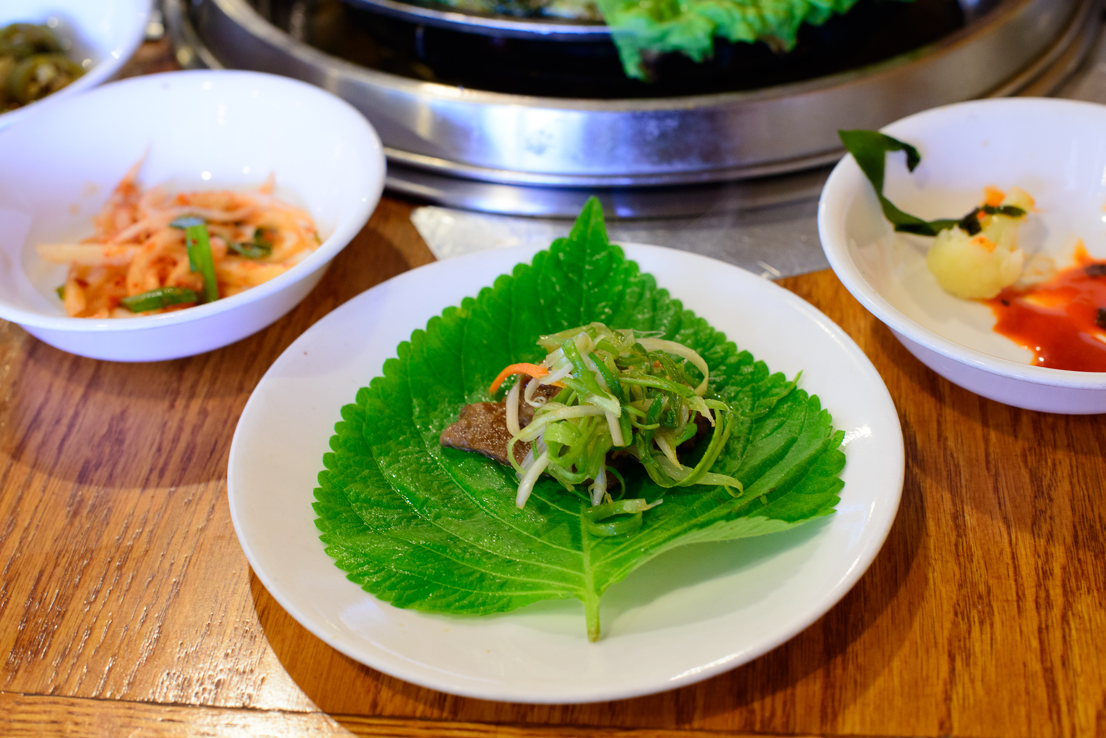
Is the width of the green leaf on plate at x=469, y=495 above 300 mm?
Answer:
No
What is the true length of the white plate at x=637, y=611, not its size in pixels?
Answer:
155 mm, roughly.
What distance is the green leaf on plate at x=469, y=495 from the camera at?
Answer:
270 mm from the camera.
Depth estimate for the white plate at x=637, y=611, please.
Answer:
Depth: 240 mm.
